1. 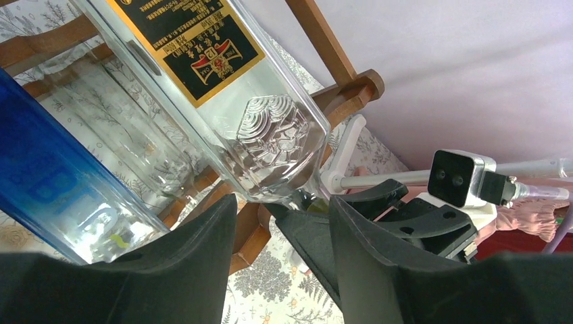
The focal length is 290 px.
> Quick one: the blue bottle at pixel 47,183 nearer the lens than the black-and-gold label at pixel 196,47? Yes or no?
No
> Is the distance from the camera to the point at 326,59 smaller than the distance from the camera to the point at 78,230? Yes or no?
No
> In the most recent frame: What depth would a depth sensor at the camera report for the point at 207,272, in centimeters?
9.9 cm
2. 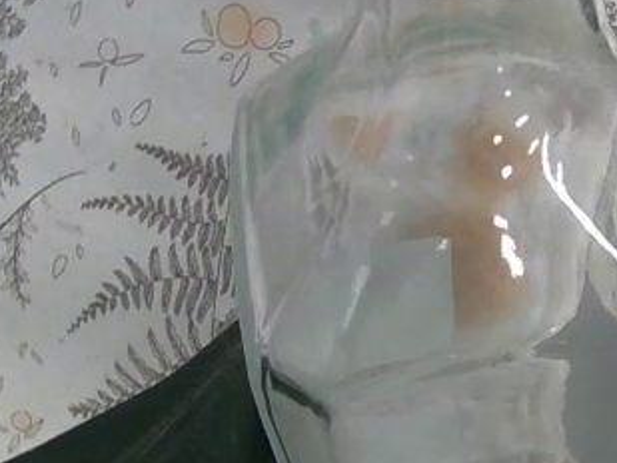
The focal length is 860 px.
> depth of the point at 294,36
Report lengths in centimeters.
26.4 cm
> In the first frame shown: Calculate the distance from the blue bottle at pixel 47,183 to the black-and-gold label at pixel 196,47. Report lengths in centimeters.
15.7 cm
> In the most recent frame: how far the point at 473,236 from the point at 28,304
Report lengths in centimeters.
24.8 cm
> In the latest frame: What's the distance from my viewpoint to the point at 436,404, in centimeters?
9.9 cm
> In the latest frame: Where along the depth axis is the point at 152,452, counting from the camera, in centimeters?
9.2 cm
